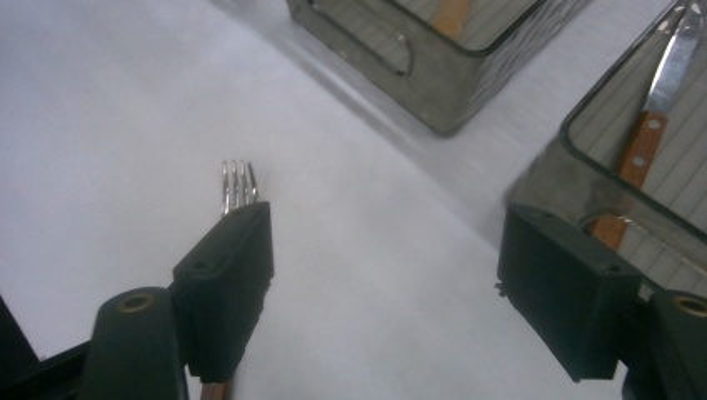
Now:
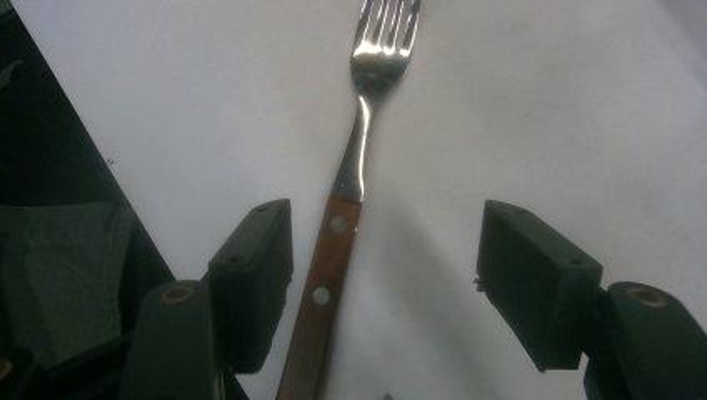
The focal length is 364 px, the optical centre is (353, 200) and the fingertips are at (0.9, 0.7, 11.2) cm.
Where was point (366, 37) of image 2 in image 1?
[229, 204]
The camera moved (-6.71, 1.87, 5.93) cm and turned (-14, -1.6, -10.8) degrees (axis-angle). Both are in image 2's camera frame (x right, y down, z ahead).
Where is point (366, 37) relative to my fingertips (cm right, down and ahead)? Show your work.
In image 1: (229, 204)
Lens distortion: small
With the camera's turn undone = (229, 204) rotated by (14, 1.6, 10.8) degrees = (246, 91)
Shift in x = 246 - 366 = -120 px
Pixels from centre = 246 - 353 = -107 px
Depth = (focal length * move right - pixels from centre * move ahead) / shift = (364 * (-6.71) - (-107) * 5.93) / (-120) = (-2442.44 - (-634.51)) / (-120) = -1807.93 / (-120) = 15.1 cm
Right of the camera = (x - centre x) * depth / focal length = (366 - 353) * 15.1 / 364 = 0.5 cm
Down from the camera = (y - centre y) * depth / focal length = (37 - 200) * 15.1 / 364 = -6.8 cm
From the fingertips = (right, down, depth) - fingertips = (0.5, -6.8, 15.1) - (0.9, 0.7, 11.2) = (-0.4, -7.5, 3.9) cm
Is that point where the fingertips would close? no
